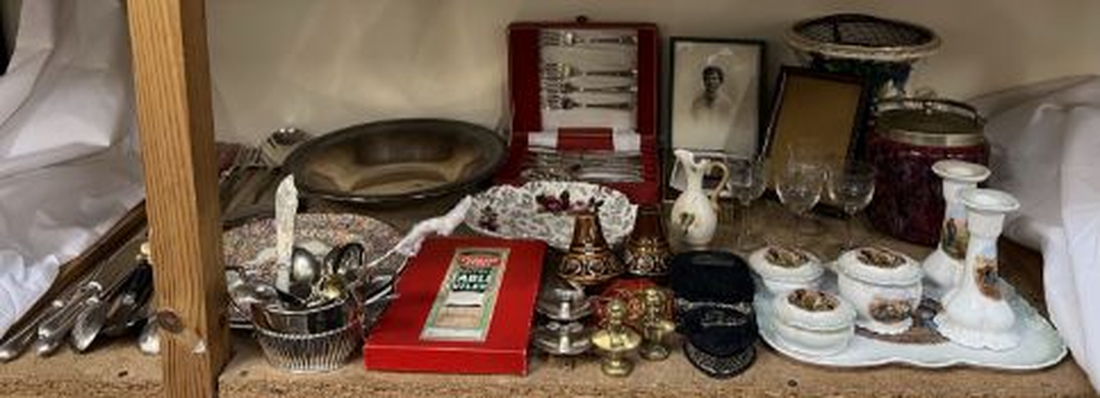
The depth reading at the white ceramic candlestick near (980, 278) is 1.54 m.
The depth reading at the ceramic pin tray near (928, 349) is 1.52 m.
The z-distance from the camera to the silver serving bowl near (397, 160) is 1.97 m.
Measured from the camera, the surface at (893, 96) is 1.84 m away.
